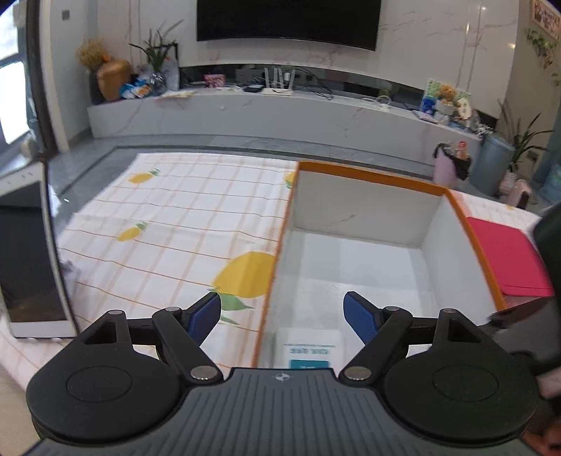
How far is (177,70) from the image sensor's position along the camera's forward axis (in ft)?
5.049

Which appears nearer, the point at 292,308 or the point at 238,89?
the point at 292,308

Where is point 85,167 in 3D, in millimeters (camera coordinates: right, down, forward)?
(-1335, -455, 1375)

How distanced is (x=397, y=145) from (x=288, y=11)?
1109 millimetres

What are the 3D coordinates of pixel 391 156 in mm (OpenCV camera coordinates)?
(721, -508, 1566)

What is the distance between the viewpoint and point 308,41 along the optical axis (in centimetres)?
136.3

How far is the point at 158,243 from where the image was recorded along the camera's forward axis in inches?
13.68

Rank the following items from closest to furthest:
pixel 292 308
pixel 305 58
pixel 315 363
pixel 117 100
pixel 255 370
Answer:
pixel 255 370 → pixel 315 363 → pixel 292 308 → pixel 305 58 → pixel 117 100

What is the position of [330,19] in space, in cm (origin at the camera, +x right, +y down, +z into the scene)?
(29.6, -130.1, 117.2)

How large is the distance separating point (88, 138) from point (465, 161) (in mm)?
2888

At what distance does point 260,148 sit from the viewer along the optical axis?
1.513 metres

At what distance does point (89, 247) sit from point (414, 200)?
481mm

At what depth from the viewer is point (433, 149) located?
4.816 feet

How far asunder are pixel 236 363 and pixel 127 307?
0.493 ft

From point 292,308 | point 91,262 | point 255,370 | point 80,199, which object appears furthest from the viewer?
point 80,199

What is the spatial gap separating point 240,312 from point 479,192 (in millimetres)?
1784

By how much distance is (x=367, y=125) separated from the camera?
147.1 cm

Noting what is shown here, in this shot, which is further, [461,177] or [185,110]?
[185,110]

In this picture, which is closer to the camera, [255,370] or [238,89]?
[255,370]

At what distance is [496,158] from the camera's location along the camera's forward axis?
47.59 inches

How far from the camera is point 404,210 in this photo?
0.328 metres

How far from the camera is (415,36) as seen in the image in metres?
1.185

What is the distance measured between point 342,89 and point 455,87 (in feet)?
2.800
